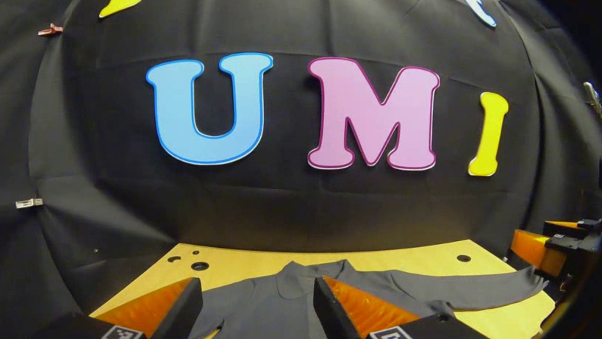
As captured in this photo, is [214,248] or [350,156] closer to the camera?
[350,156]

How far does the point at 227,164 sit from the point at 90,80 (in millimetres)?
571

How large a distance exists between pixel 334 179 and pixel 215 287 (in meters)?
0.435

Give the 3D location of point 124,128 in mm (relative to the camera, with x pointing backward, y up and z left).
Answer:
(-531, 144, 501)

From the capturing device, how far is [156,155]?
564 millimetres

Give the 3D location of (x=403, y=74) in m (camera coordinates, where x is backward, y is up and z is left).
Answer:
(-0.523, 0.273, -0.276)

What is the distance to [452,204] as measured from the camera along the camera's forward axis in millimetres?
638

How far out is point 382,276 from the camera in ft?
1.720

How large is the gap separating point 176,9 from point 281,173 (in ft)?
2.060

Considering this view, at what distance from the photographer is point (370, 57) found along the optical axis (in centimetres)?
51.7

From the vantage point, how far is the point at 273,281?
0.535 meters

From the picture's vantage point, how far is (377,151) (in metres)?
0.570

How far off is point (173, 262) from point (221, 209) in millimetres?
257

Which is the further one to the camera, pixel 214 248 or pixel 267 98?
pixel 214 248

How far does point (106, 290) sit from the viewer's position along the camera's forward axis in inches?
20.83

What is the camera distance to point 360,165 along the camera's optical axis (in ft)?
1.927

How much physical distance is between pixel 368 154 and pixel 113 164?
746 mm

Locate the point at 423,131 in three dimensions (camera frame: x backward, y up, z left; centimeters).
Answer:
(-55.1, 11.0, -32.3)

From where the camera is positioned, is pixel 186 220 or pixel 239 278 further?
pixel 186 220

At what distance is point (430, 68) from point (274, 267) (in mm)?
770

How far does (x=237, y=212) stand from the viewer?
2.090 feet
